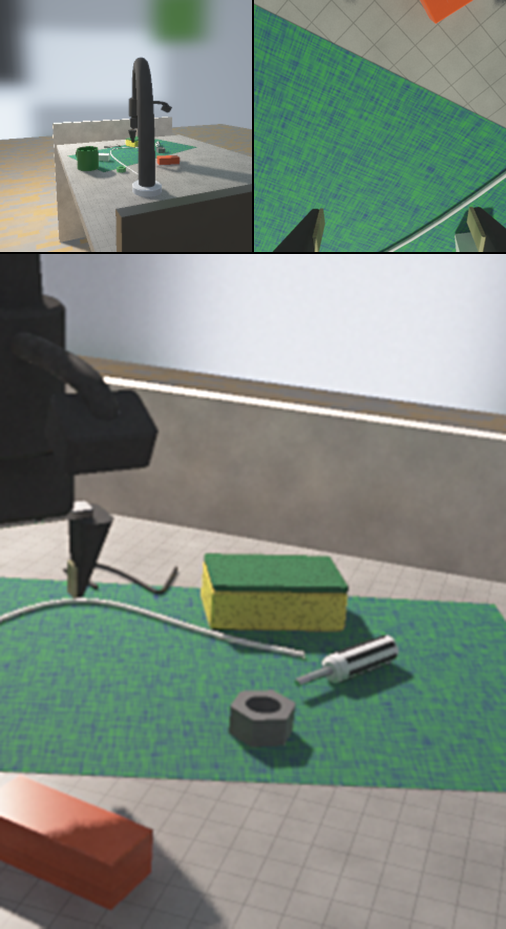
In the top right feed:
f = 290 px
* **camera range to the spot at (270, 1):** 20.0cm.
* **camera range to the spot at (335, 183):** 26.8cm.
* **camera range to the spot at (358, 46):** 21.3cm.
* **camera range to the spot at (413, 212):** 28.2cm.
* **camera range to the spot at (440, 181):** 26.5cm.
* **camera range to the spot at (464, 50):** 21.3cm.
